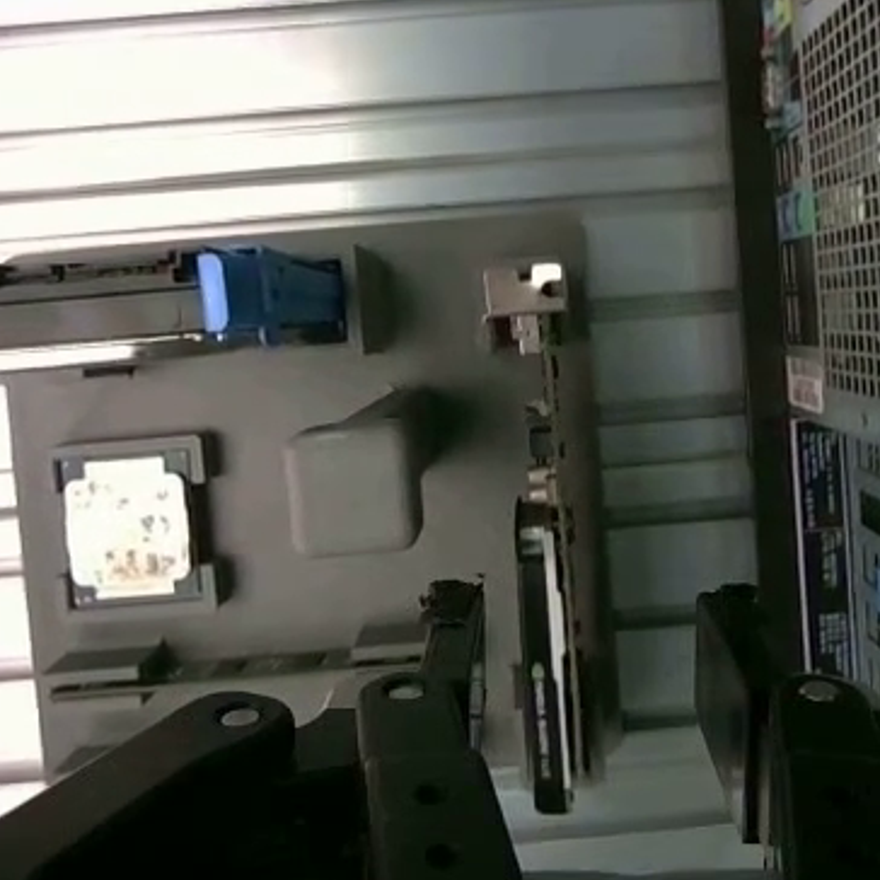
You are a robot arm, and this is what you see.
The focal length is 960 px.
the square silver processor chip at (x=124, y=508) distance from lens ... 13 inches
